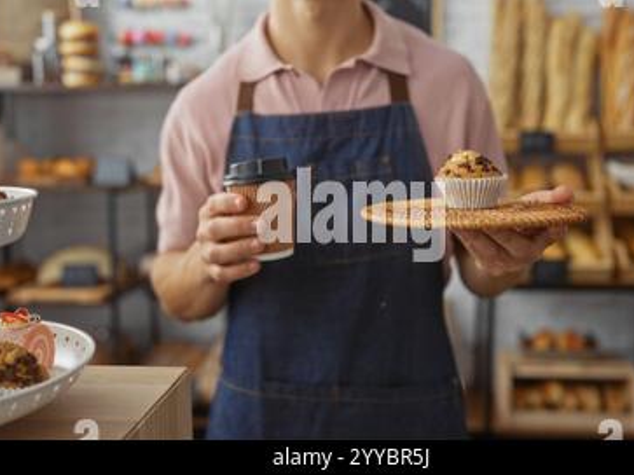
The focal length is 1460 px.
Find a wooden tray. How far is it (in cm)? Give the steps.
Position in the image: (472, 217)
Edges: (362, 215), (587, 217)
Span in pixels = √((587 − 362)² + (217 − 215)²) = 225 px
True span ≈ 26.0 cm
Distance = focal length × true span ÷ span in pixels = 1460 × 26.0 ÷ 225 = 168.7 cm
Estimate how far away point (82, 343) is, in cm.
165.1
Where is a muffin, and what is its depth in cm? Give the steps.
Position in the image: (470, 182)
Edges: (439, 172), (505, 191)
Span in pixels = √((505 − 439)² + (191 − 172)²) = 69 px
True span ≈ 8.6 cm
Distance = focal length × true span ÷ span in pixels = 1460 × 8.6 ÷ 69 = 182.0 cm
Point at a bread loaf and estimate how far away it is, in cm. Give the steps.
Position in the image: (608, 61)
Edges: (606, 126), (610, 7)
Span in pixels = √((610 − 606)² + (126 − 7)²) = 119 px
True span ≈ 31.4 cm
Distance = focal length × true span ÷ span in pixels = 1460 × 31.4 ÷ 119 = 385.2 cm
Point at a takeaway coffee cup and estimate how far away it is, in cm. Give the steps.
Position in the image: (250, 187)
Edges: (252, 161), (287, 257)
Span in pixels = √((287 − 252)² + (257 − 161)²) = 102 px
True span ≈ 12.6 cm
Distance = focal length × true span ÷ span in pixels = 1460 × 12.6 ÷ 102 = 180.4 cm
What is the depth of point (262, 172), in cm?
180.3
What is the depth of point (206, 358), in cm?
404.7
